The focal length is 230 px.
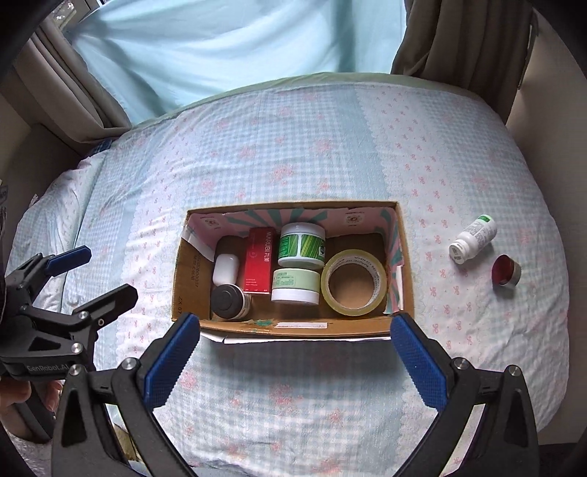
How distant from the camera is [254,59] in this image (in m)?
0.618

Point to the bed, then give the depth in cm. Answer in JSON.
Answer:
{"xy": [293, 154], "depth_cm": 43.9}

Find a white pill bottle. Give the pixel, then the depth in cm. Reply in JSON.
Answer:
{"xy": [471, 238], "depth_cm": 28.3}

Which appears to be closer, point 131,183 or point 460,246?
point 460,246

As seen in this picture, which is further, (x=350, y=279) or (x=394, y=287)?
(x=350, y=279)

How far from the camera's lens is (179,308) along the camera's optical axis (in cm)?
28.6

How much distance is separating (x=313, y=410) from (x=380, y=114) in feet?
2.039

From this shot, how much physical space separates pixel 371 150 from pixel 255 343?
425 mm

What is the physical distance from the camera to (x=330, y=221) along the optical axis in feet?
1.050

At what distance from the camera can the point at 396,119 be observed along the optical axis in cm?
42.9

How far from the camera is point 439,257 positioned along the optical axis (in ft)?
1.076

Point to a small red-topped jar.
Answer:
(506,271)

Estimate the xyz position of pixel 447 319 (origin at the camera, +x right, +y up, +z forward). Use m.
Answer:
(0.251, -0.112, 0.295)

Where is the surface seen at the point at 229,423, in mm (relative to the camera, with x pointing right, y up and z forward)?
(-110, -294, 289)

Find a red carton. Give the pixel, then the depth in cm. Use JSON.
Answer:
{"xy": [259, 264], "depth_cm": 33.8}

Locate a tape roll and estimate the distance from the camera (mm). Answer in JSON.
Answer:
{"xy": [353, 283], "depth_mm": 343}

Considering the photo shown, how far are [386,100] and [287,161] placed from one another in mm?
329

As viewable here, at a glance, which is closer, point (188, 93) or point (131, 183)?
point (131, 183)

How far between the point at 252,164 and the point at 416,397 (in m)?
0.535

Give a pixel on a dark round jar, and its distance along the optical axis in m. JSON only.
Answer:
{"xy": [228, 301], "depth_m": 0.316}

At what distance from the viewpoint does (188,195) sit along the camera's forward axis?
0.459 metres

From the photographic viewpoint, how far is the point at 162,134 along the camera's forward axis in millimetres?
571

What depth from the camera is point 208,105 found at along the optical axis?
1.856ft
